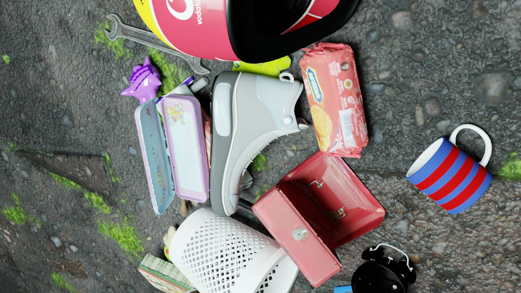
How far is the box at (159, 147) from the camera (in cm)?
66.6
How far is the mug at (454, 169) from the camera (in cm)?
50.6
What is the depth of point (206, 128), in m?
0.688
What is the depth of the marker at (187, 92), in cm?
71.9
